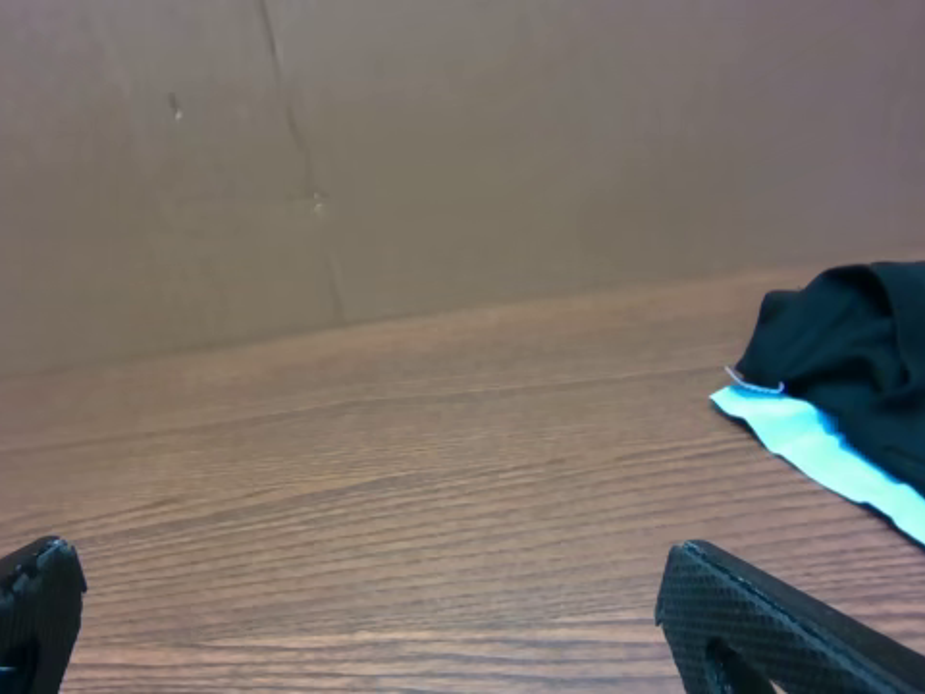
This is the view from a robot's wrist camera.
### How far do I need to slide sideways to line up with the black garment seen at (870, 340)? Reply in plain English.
Something like 0.295 m right.

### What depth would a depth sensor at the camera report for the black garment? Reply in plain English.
I'd say 0.368 m.

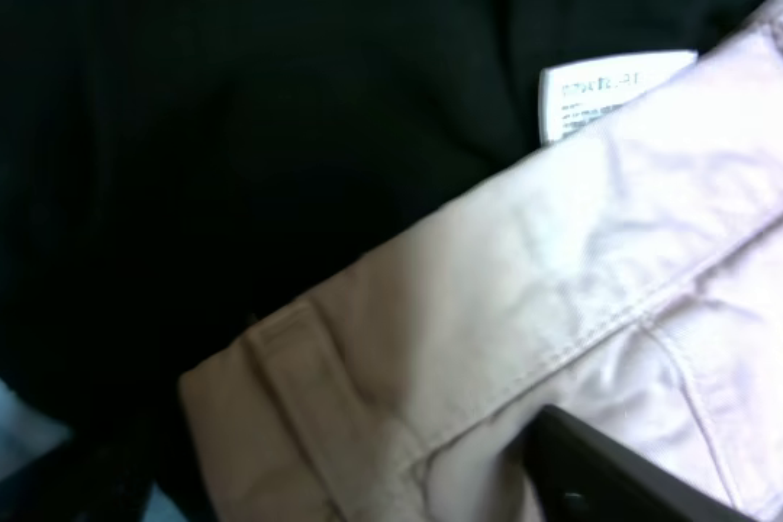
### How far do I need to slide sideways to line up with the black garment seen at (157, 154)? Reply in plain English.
Something like 0.030 m left.

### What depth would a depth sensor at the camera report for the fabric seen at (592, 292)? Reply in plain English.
I'd say 0.092 m.

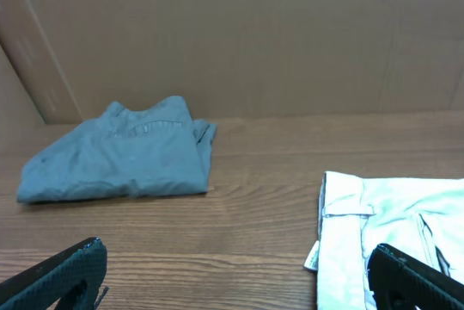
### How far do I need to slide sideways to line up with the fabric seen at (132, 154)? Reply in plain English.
Something like 0.168 m left.

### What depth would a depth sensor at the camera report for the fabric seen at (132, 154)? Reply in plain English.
I'd say 0.437 m.

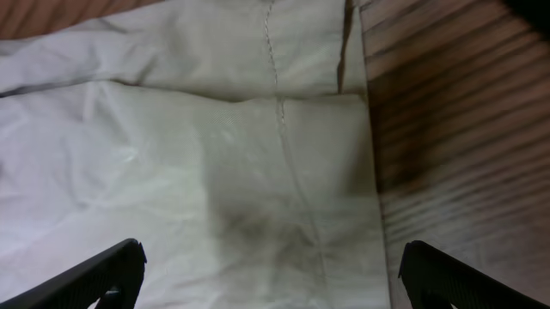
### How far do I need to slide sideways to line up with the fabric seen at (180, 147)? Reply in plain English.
Something like 0.047 m left.

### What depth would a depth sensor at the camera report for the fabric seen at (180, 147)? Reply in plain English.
I'd say 0.141 m.

